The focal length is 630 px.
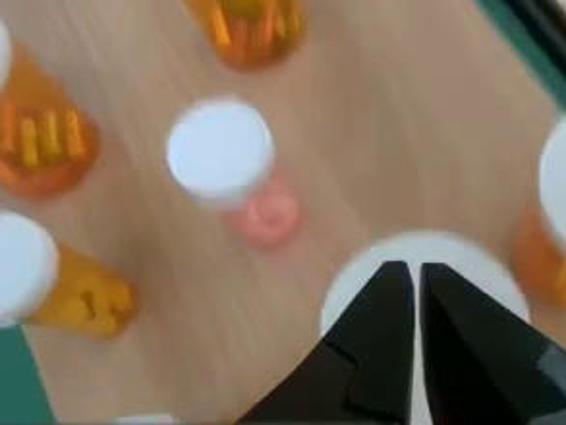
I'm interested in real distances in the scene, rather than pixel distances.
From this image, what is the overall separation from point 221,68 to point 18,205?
0.087 m

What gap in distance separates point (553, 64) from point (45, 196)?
0.294m

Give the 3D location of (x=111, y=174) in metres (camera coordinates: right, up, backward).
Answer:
(-0.060, 0.014, -0.234)

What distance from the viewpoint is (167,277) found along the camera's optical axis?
218 millimetres

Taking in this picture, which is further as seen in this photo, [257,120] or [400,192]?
[400,192]

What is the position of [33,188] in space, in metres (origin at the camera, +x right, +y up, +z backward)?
(-0.085, 0.009, -0.230)

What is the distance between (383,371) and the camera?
68 millimetres

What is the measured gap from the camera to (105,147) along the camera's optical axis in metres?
0.238

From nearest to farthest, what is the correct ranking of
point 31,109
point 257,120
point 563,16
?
point 257,120 < point 31,109 < point 563,16

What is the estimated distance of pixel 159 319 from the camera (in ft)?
0.703

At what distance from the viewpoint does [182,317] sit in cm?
21.3

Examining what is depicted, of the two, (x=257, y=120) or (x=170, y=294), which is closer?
(x=257, y=120)

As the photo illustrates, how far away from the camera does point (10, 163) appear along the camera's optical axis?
21.3 cm

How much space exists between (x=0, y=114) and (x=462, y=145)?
14.3 centimetres

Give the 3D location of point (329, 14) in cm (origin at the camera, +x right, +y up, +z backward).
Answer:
(1.8, 7.6, -23.7)

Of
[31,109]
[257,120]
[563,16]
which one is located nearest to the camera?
[257,120]

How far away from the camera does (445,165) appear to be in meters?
0.210

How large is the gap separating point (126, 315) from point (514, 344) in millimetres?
162

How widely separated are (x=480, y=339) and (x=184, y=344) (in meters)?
0.150

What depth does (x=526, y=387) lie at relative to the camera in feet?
0.204

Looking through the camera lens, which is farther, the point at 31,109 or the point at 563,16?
the point at 563,16

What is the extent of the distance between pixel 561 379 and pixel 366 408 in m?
0.021

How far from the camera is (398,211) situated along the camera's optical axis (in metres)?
0.208
